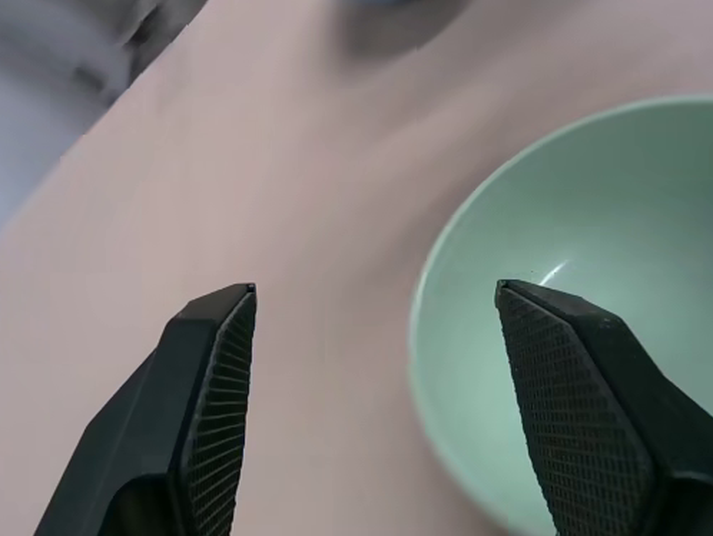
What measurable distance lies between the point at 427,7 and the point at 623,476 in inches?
13.50

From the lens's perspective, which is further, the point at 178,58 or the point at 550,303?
the point at 178,58

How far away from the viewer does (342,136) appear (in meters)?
0.357

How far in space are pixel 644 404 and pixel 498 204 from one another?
0.145 m

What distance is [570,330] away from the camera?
7.7 cm

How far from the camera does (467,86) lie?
30.8 centimetres

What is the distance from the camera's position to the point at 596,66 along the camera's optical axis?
0.867 feet

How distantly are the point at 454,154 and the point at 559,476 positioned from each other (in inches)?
9.19

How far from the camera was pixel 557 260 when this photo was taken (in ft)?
0.732

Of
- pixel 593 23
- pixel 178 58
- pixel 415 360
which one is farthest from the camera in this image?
pixel 178 58

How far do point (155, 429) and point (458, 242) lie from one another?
15.5 centimetres

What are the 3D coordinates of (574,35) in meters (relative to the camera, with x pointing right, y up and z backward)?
(0.107, 0.115, -0.278)

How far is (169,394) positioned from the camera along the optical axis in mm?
65

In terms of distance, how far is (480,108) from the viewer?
0.297 meters

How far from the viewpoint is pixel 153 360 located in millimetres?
71

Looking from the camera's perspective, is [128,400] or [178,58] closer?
[128,400]

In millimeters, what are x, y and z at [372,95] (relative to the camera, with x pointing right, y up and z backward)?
(10, 109, -353)

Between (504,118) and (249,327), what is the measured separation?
8.96 inches

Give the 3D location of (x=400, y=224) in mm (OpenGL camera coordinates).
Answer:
(23, 23, -300)

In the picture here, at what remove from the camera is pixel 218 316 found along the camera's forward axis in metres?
0.079

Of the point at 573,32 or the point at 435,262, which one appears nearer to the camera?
the point at 435,262

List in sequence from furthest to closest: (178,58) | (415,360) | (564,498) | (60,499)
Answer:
(178,58) → (415,360) → (564,498) → (60,499)

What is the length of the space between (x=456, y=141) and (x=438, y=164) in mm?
15
